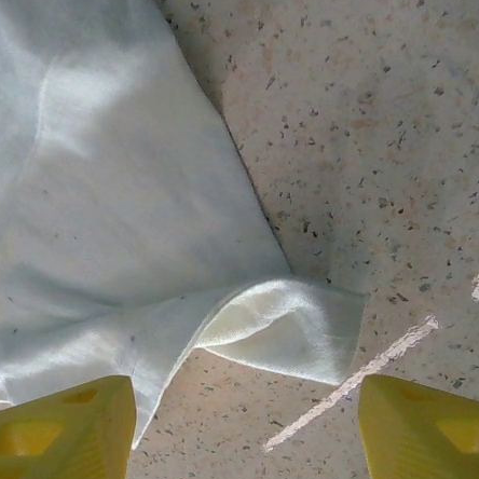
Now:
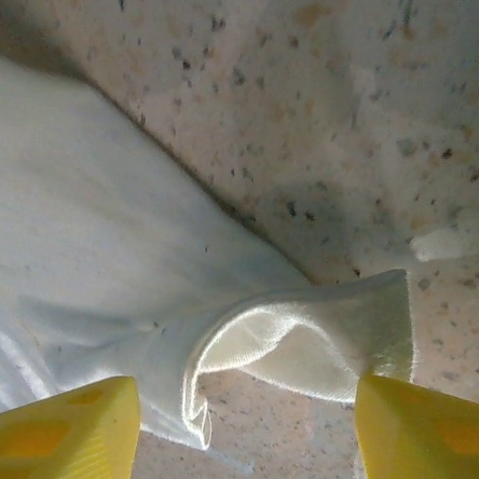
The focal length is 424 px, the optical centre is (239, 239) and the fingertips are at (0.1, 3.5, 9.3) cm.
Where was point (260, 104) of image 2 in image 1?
[316, 158]
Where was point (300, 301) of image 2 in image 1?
[309, 283]
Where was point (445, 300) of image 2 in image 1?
[375, 312]
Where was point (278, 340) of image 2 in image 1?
[275, 317]
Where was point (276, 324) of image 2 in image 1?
[282, 301]
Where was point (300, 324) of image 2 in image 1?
[299, 304]
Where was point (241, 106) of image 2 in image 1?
[305, 156]
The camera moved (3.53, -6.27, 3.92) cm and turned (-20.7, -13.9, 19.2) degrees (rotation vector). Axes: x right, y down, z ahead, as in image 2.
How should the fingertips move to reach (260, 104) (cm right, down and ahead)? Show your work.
In image 1: (316, 158)
Lens distortion: small
Corrected for the turn = (316, 158) rotated by (20.7, 13.9, -19.2) degrees = (382, -81)
Shift in y = -81 − 104 = -185 px
Pixels from centre = -81 − 239 = -320 px
Depth = (focal length × move down − pixels from centre × move ahead) ÷ shift = (424 × (-6.27) − (-320) × 3.92) ÷ (-185) = (-2658.48 − (-1254.4)) ÷ (-185) = -1404.08 ÷ (-185) = 7.6 cm
Right of the camera = (x − centre x) × depth ÷ focal length = (260 − 239) × 7.6 ÷ 424 = 0.4 cm
Down from the camera = (y − centre y) × depth ÷ focal length = (104 − 239) × 7.6 ÷ 424 = -2.4 cm
From the fingertips = (right, down, depth) − fingertips = (0.4, -2.4, 7.6) − (0.1, 3.5, 9.3) = (0.3, -5.9, -1.7) cm
If I closed now, would that point be between the fingertips? no
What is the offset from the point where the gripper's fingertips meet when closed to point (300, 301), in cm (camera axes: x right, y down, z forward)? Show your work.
In image 1: (309, 283)
Lens distortion: small
Corrected for the turn = (309, 283) rotated by (20.7, 13.9, -19.2) degrees = (410, 79)
Shift in y = 79 − 301 = -222 px
Pixels from centre = 79 − 239 = -160 px
Depth = (focal length × move down − pixels from centre × move ahead) ÷ shift = (424 × (-6.27) − (-160) × 3.92) ÷ (-222) = (-2658.48 − (-627.2)) ÷ (-222) = -2031.28 ÷ (-222) = 9.1 cm
Right of the camera = (x − centre x) × depth ÷ focal length = (300 − 239) × 9.1 ÷ 424 = 1.3 cm
Down from the camera = (y − centre y) × depth ÷ focal length = (301 − 239) × 9.1 ÷ 424 = 1.3 cm
From the fingertips = (right, down, depth) − fingertips = (1.3, 1.3, 9.1) − (0.1, 3.5, 9.3) = (1.2, -2.2, -0.2) cm
If I closed now, would that point be between the fingertips? no
